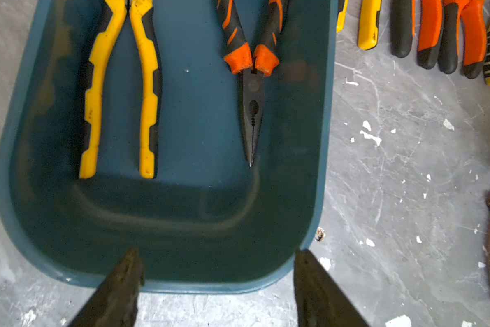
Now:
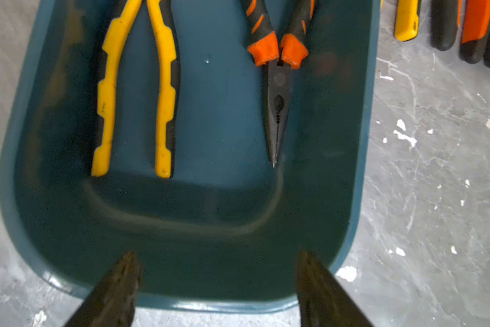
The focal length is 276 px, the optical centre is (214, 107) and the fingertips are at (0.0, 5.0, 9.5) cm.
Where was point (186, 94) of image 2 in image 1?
[168, 101]
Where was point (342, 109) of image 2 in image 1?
[307, 110]
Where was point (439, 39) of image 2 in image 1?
[397, 48]
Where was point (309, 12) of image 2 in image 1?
[278, 25]
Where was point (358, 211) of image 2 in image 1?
[324, 203]
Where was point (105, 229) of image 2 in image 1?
[93, 228]
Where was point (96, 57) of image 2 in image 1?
[83, 68]
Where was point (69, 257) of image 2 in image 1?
[63, 254]
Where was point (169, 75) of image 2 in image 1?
[151, 84]
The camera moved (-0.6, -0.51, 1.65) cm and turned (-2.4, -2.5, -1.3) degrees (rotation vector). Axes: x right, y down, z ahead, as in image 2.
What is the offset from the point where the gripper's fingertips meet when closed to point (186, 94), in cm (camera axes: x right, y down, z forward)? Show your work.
Match in image 1: (168, 101)
Lens distortion: small
With the camera's turn undone = (168, 101) rotated by (2.4, 2.5, 1.3) degrees = (181, 89)
Disparity in x = 181 - 186 = -5 px, too small to triangulate
Depth ≈ 18.9 cm
Right of the camera = (x - centre x) · depth / focal length = (186 - 214) · 18.9 / 276 = -1.9 cm
Down from the camera = (y - centre y) · depth / focal length = (94 - 107) · 18.9 / 276 = -0.9 cm
From the fingertips = (right, down, depth) - fingertips = (-1.9, -0.9, 18.9) - (0.0, 5.0, 9.5) = (-1.9, -5.9, 9.4) cm
Would closing now pinch that exact spot? no
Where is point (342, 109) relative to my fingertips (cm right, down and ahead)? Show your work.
Match in image 1: (307, 110)
Lens distortion: small
With the camera's turn undone = (307, 110) rotated by (2.4, 2.5, 1.3) degrees = (321, 101)
Disparity in x = 321 - 342 = -21 px
Pixels from centre = 321 - 214 = 107 px
Depth = (focal length · move right - pixels from centre · move ahead) / disparity = (276 · (-0.6) - 107 · 1.65) / (-21) = (-165.6 - 176.55) / (-21) = -342.15 / (-21) = 16.3 cm
Right of the camera = (x - centre x) · depth / focal length = (342 - 214) · 16.3 / 276 = 7.6 cm
Down from the camera = (y - centre y) · depth / focal length = (109 - 107) · 16.3 / 276 = 0.1 cm
From the fingertips = (right, down, depth) - fingertips = (7.6, 0.1, 16.3) - (0.0, 5.0, 9.5) = (7.6, -4.9, 6.8) cm
Would closing now pinch that exact spot? no
